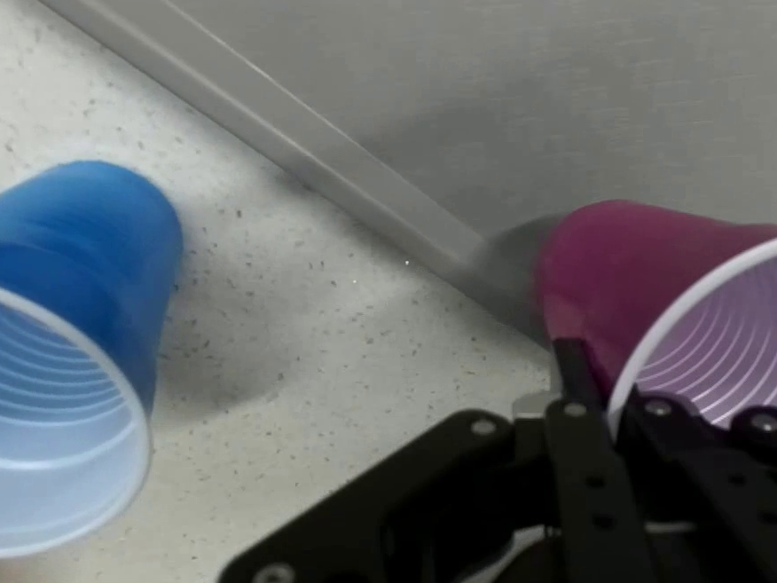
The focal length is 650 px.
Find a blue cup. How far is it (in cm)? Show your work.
Location: (25, 354)
Edge pixels: (36, 176), (36, 552)
Span in the image = 552 - 176 = 376 px
Real span ≈ 12.0 cm
Distance from the camera = focal length × real span / span in the image = 650 × 12.0 / 376 = 20.7 cm
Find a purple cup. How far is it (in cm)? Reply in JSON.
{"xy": [759, 327], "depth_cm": 19.8}
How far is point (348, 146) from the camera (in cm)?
24.7
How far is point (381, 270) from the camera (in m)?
0.281
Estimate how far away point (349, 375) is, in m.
0.307
